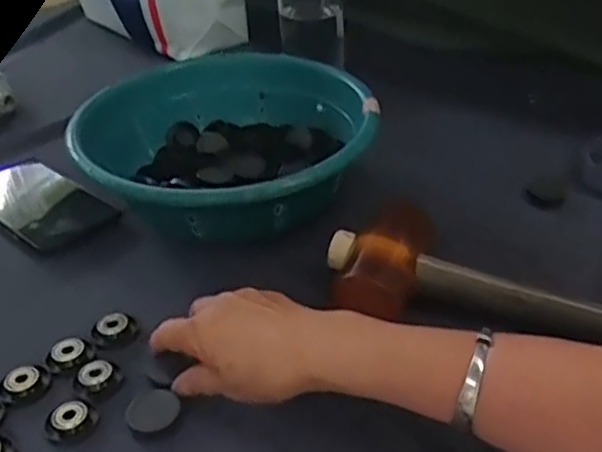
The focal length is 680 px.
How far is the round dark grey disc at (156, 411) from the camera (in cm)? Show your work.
Endpoints: (125, 410), (180, 410)
Actual size ~ 3.5 cm
Size in pixels = 180 - 125 = 55 px
Distance from the camera = focal length * actual size / size in pixels = 680 * 3.5 / 55 = 43.3 cm
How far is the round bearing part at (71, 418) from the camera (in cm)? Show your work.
Endpoints: (46, 420), (98, 420)
Actual size ~ 3.3 cm
Size in pixels = 98 - 46 = 52 px
Distance from the camera = focal length * actual size / size in pixels = 680 * 3.3 / 52 = 43.2 cm
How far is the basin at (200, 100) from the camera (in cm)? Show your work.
Endpoints: (66, 148), (381, 112)
Actual size ~ 28.9 cm
Size in pixels = sqrt((381 - 66)**2 + (148 - 112)**2) = 317 px
Distance from the camera = focal length * actual size / size in pixels = 680 * 28.9 / 317 = 62.0 cm
